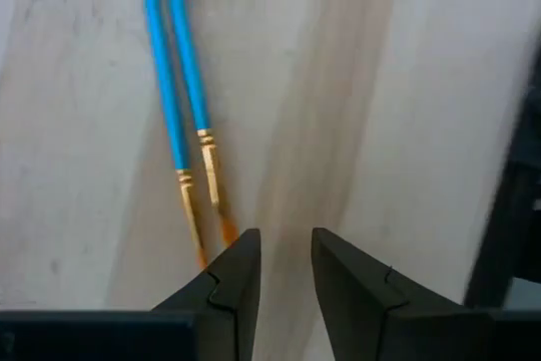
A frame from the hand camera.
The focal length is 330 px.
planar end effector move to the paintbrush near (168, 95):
left 4 centimeters and up 5 centimeters
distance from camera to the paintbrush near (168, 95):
11 centimeters
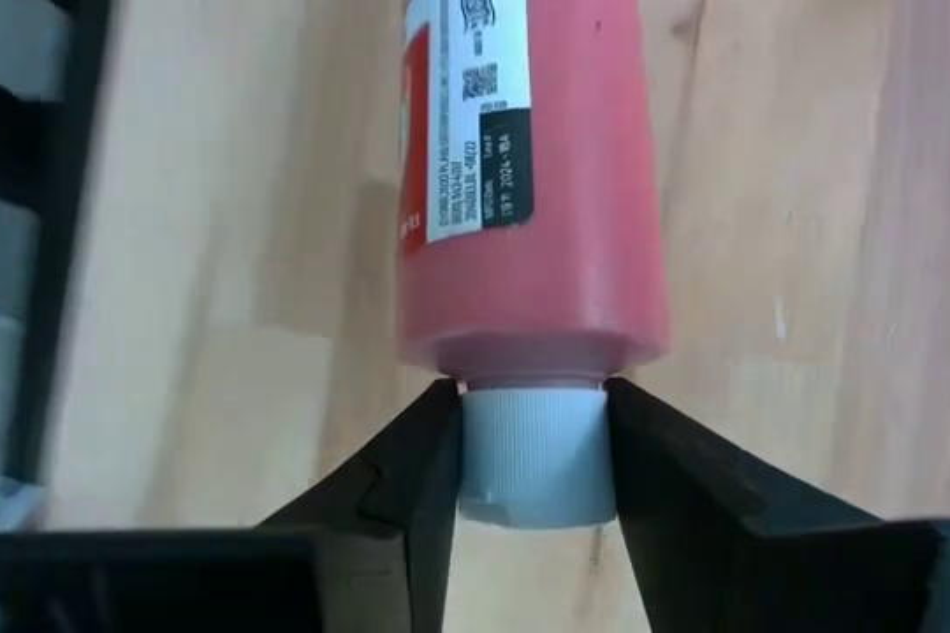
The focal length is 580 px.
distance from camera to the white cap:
9 centimeters
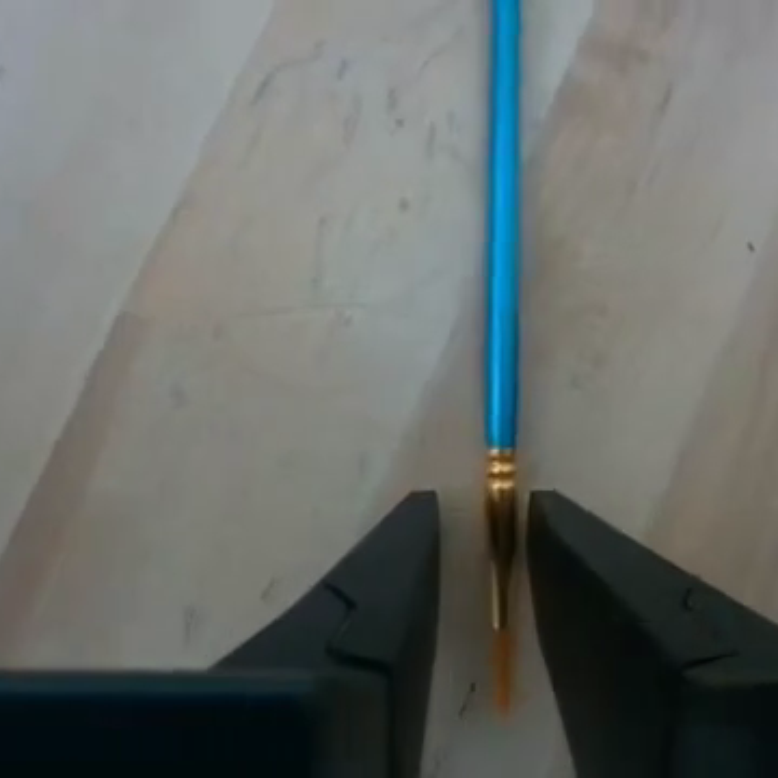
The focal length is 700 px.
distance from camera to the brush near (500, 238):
10 centimeters
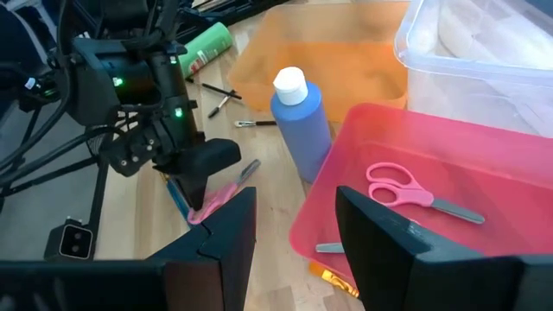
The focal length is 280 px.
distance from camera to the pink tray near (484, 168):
31 centimeters
